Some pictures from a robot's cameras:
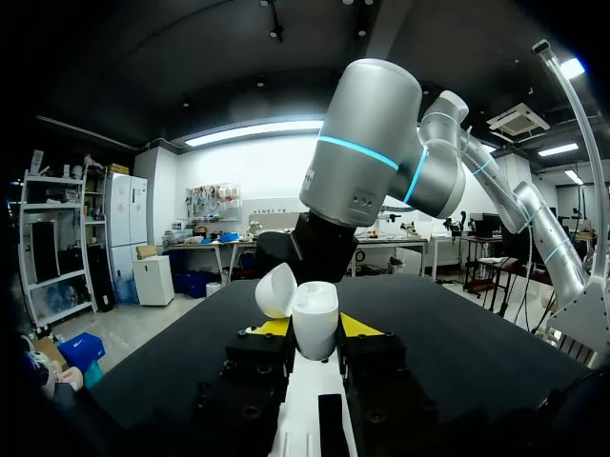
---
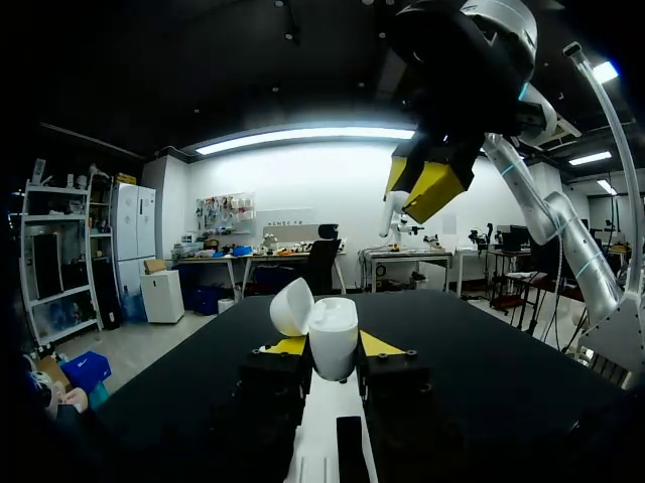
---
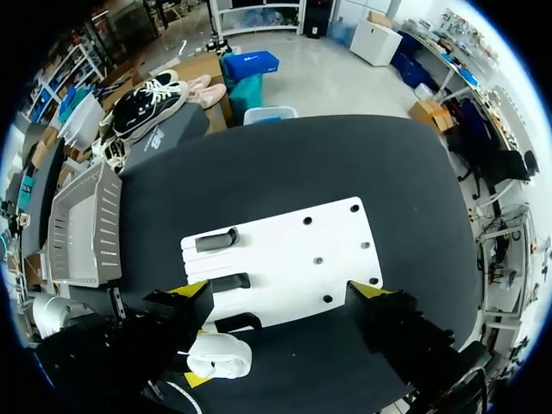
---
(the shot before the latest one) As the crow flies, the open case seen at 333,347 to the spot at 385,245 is 303cm.
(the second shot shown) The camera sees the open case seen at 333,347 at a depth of 9cm.
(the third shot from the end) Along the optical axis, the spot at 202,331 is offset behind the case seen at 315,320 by 22cm.
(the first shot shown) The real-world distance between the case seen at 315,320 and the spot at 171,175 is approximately 418cm.
